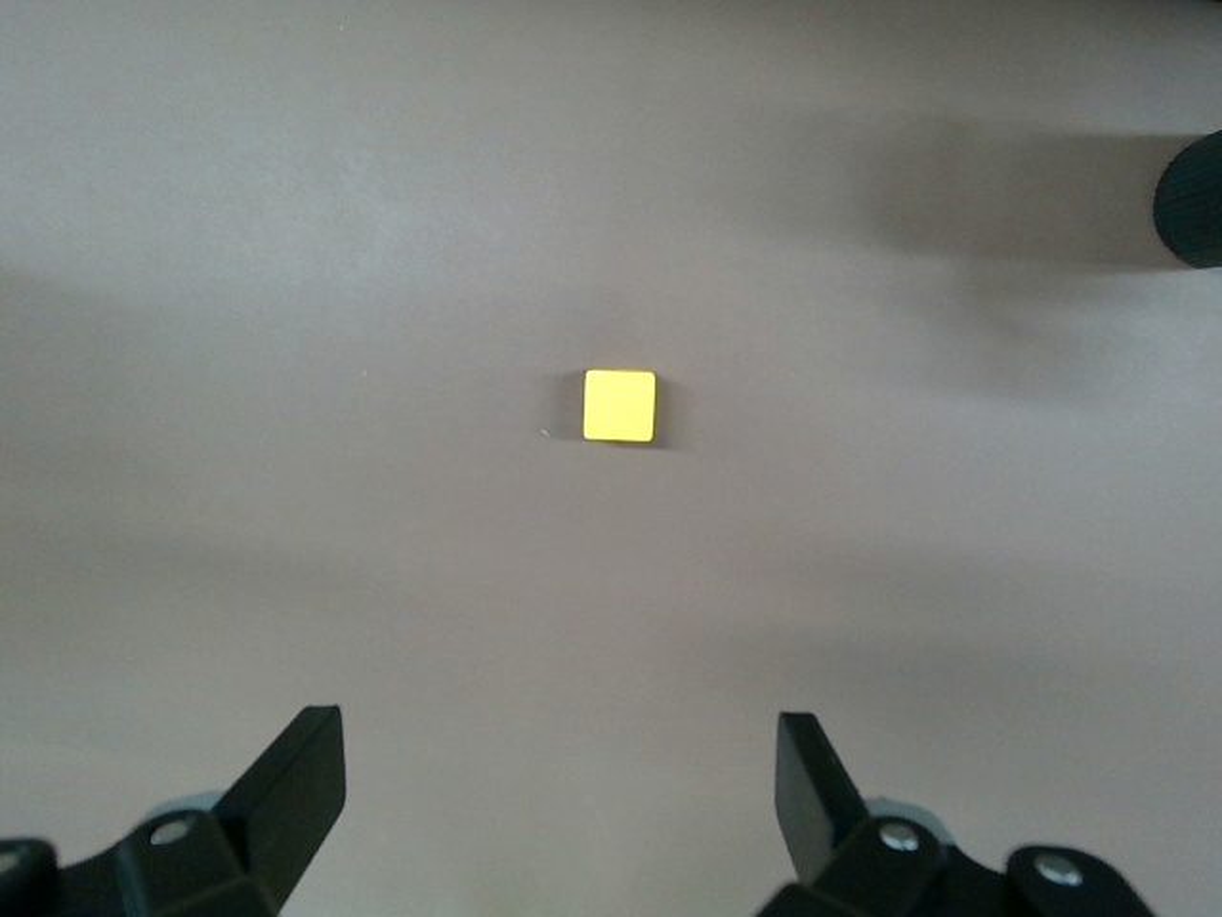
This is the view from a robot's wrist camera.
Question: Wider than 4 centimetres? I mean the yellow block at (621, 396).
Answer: Yep.

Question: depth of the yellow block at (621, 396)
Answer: It's about 52.8 centimetres away.

